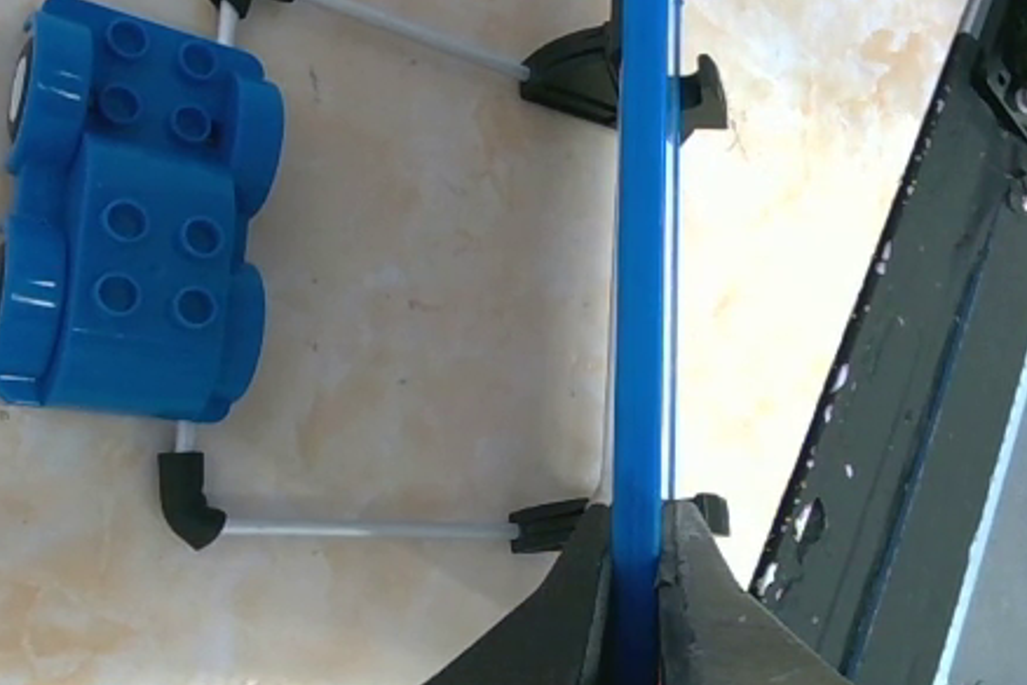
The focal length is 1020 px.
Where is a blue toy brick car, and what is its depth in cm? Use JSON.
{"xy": [123, 292], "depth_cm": 21.7}
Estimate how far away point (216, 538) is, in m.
0.258
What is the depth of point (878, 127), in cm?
46.1
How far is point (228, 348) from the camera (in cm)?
23.6
